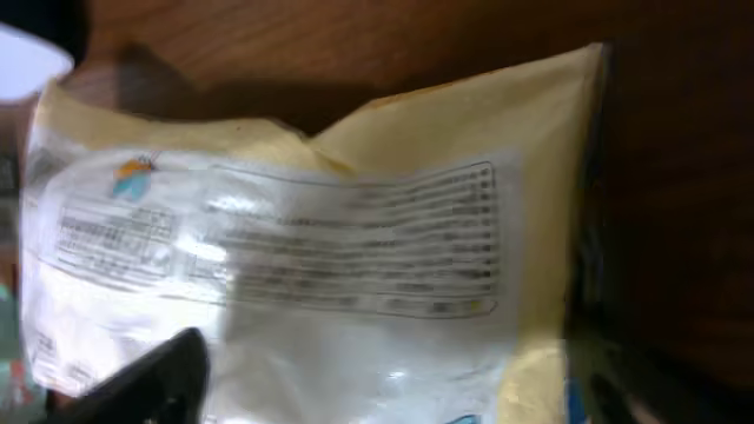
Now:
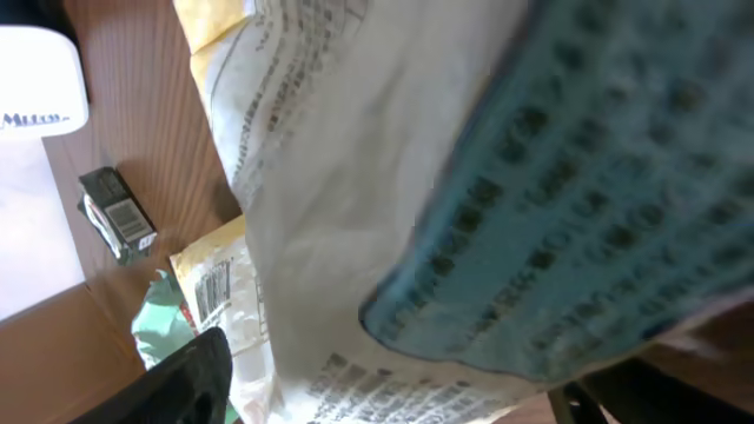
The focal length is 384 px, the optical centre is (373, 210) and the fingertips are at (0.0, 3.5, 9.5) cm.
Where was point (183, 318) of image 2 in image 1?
[9, 375]
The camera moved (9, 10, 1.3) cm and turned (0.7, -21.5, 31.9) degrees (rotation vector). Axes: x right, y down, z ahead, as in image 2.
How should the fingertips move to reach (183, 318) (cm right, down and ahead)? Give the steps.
Match in image 1: (9, 375)
Lens distortion: small
Corrected for the turn = (9, 375) rotated by (-0.7, 21.5, -31.9) degrees = (319, 453)
Parallax in x = 319 − 183 = 136 px
Pixels from centre = 319 − 373 = -54 px
Depth = (focal length × move right − pixels from centre × move ahead) ÷ parallax = (384 × 9 − (-54) × 1.3) ÷ 136 = (3456 − (-70.2)) ÷ 136 = 3526.2 ÷ 136 = 25.9 cm
Right of the camera ≈ -12.9 cm
Down from the camera ≈ 7.4 cm
Offset = (right, down, depth) − fingertips = (-12.9, 7.4, 25.9) − (0.0, 3.5, 9.5) = (-12.9, 3.9, 16.4) cm
Between the fingers? no
